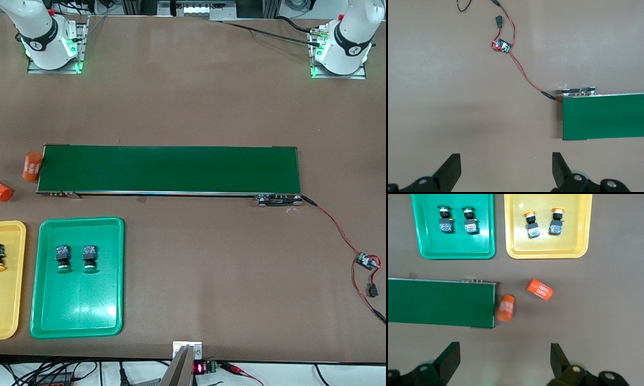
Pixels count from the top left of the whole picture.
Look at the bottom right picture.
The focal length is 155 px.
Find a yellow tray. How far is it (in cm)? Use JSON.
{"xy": [548, 248], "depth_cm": 52.8}
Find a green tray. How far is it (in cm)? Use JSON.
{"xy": [454, 246], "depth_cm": 52.8}
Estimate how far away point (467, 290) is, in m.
0.490
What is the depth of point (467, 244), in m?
0.526
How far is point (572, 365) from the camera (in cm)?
10.9
